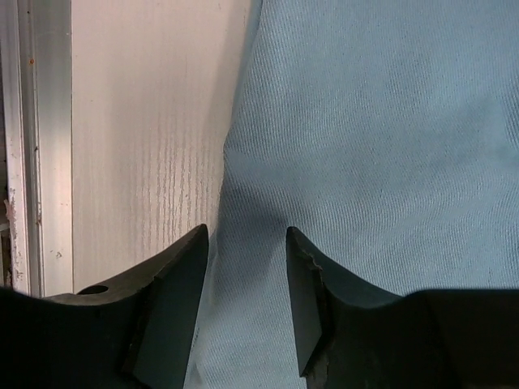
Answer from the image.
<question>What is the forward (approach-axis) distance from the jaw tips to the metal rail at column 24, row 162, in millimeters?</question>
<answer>The metal rail at column 24, row 162 is 50 mm ahead.</answer>
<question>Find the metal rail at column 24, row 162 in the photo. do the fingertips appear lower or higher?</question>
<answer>The fingertips are lower in the photo.</answer>
